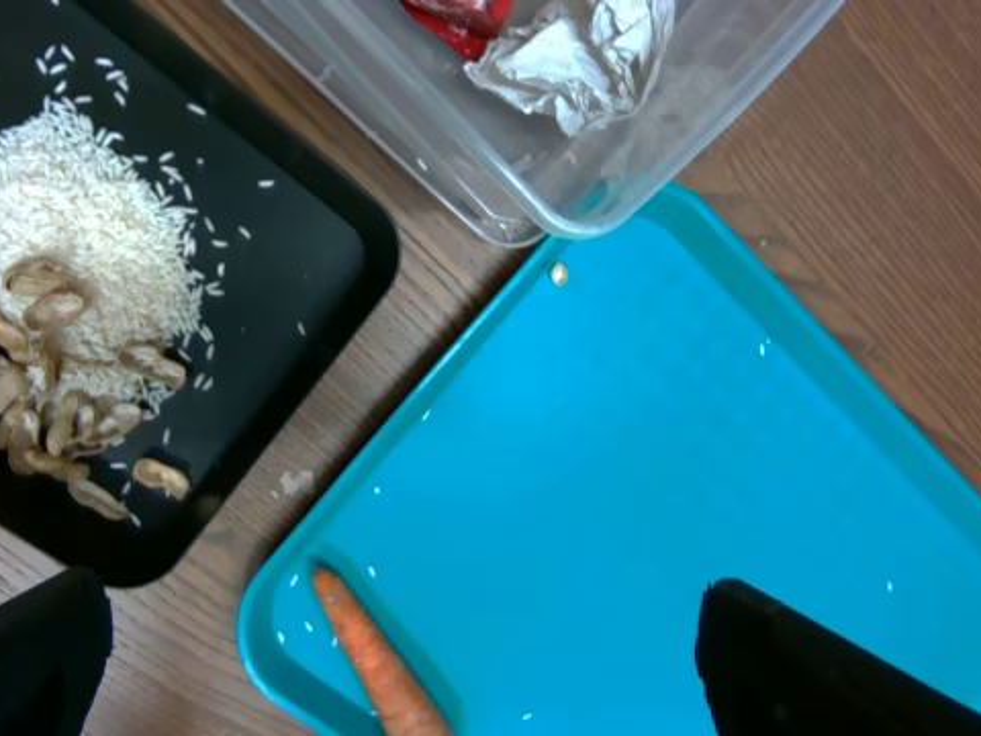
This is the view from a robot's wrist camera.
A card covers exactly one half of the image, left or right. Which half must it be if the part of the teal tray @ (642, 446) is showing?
left
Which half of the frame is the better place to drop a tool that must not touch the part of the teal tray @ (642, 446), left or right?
left
